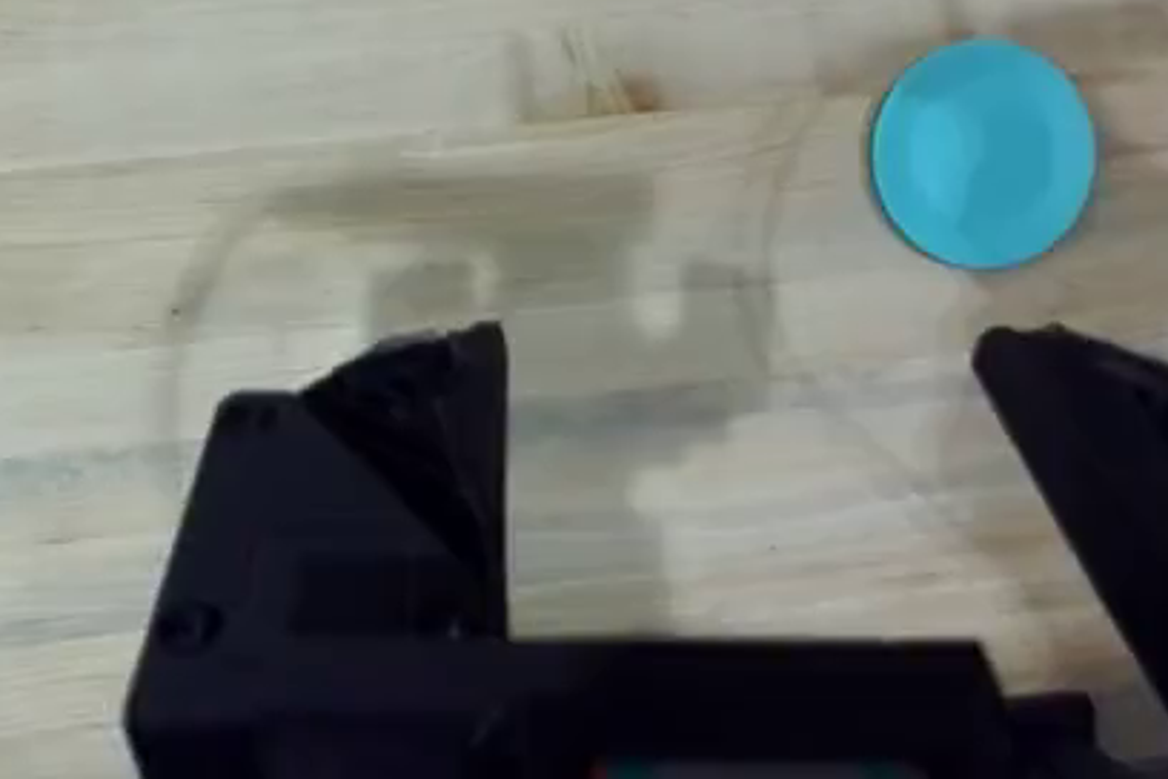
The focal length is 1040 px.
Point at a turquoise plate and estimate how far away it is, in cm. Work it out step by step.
Position in the image: (983, 156)
Endpoints: (983, 38), (983, 270)
Apparent size = 270 - 38 = 232 px
Real size ≈ 11.7 cm
Distance = focal length * real size / apparent size = 1040 * 11.7 / 232 = 52.4 cm
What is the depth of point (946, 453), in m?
0.535
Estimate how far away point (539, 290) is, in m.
0.522
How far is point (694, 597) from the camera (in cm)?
52.9
